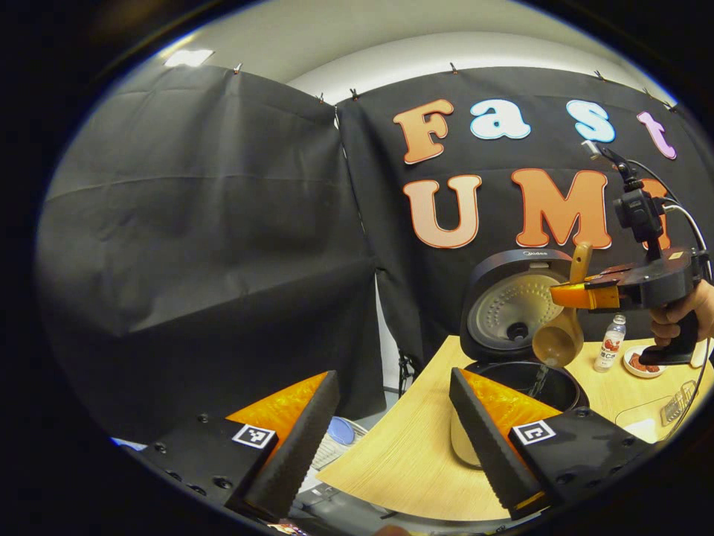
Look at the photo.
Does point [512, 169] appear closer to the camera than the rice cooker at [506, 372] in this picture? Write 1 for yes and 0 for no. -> 0
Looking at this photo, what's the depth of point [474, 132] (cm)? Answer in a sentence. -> Measured from the camera, point [474, 132] is 71.6 centimetres away.
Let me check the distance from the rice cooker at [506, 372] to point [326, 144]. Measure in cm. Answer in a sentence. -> The real-world distance between the rice cooker at [506, 372] and point [326, 144] is approximately 120.4 centimetres.
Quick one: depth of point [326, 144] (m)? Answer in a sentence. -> The depth of point [326, 144] is 1.001 metres.
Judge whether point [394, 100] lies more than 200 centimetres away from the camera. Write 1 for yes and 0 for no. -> 0
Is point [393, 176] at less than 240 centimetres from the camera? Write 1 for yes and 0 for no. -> 1
